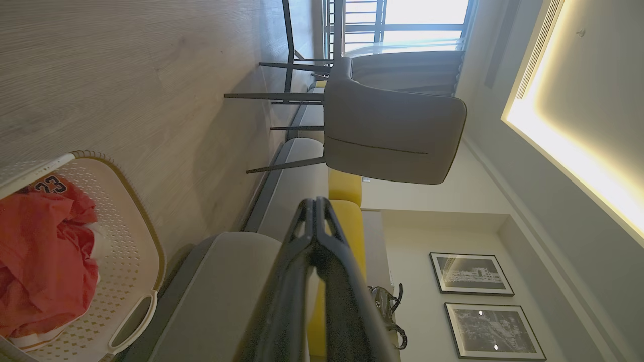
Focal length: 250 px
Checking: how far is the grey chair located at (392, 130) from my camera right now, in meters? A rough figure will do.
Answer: Depth: 0.95 meters.
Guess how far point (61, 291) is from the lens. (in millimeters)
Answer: The depth is 355 millimeters.
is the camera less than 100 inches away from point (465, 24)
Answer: No
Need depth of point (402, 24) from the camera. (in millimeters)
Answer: 3597 millimeters or so.
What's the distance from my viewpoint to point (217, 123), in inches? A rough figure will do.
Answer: That's 37 inches.
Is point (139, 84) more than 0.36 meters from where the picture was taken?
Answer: Yes
